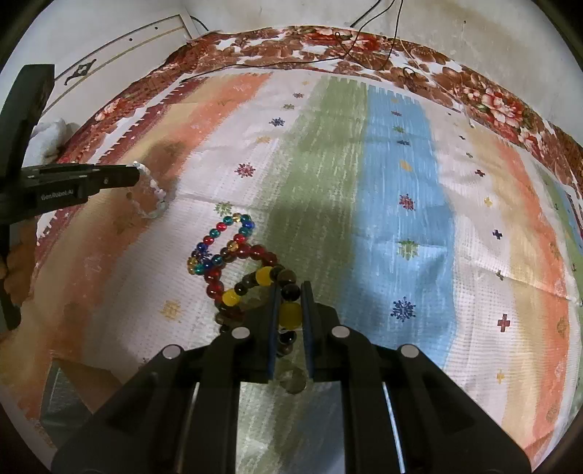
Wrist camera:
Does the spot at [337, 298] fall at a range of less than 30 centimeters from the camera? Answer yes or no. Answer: yes
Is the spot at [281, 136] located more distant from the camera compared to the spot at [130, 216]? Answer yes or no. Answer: yes
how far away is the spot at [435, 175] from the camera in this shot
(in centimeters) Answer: 25.2
